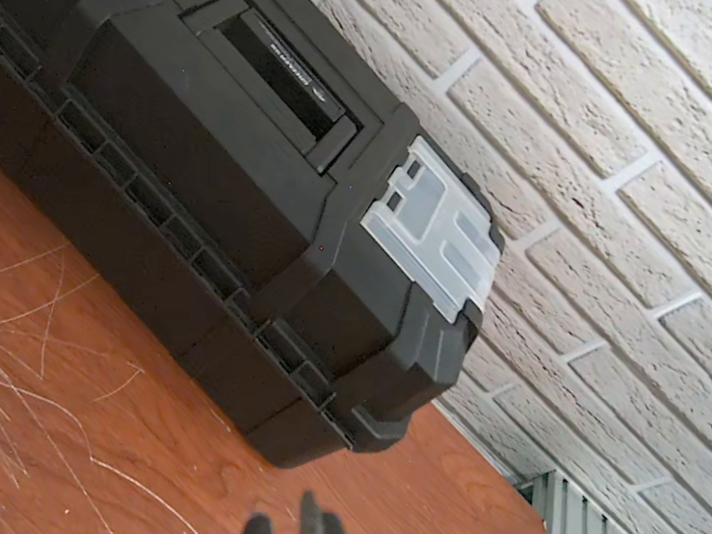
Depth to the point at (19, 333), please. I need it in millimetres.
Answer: Roughly 409 mm from the viewpoint.
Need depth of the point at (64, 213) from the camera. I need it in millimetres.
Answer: Maybe 439 mm.
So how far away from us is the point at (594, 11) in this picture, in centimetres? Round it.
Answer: The depth is 46 cm.
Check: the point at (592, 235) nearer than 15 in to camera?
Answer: no
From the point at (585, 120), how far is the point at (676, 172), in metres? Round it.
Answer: My estimate is 0.07 m.
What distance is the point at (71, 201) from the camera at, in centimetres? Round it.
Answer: Its depth is about 43 cm.
